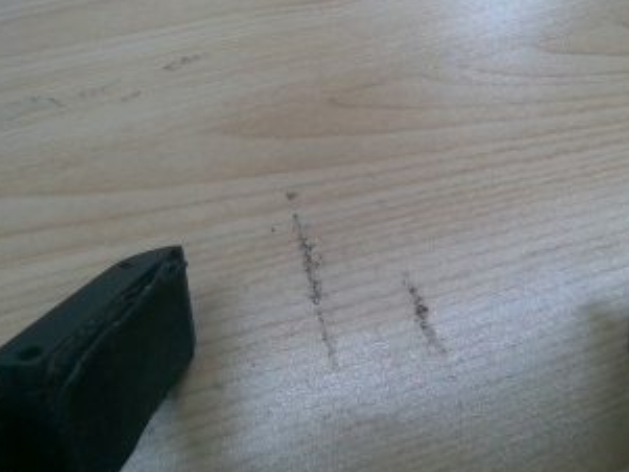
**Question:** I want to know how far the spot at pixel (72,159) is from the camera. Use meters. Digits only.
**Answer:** 0.128

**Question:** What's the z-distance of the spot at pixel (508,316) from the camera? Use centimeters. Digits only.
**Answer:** 9.8

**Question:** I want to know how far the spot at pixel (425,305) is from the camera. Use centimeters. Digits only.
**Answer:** 10.1

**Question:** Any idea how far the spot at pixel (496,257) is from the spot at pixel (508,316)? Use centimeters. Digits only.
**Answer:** 1.4

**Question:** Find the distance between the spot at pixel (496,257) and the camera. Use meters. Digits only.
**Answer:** 0.104

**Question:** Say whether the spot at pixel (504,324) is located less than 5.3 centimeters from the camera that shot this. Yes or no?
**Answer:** No.

